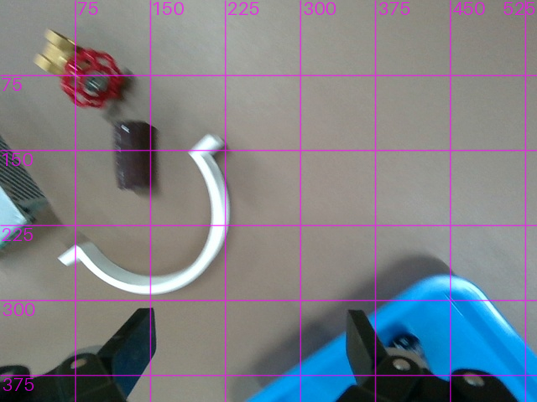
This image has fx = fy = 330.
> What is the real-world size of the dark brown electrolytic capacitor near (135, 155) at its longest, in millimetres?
Around 63mm long.
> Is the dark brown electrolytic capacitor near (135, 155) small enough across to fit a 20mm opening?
No
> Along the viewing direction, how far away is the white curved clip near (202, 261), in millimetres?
The depth is 298mm.
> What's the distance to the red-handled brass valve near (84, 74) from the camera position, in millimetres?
Depth: 265mm.
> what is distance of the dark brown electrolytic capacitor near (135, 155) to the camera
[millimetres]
That's 292mm.
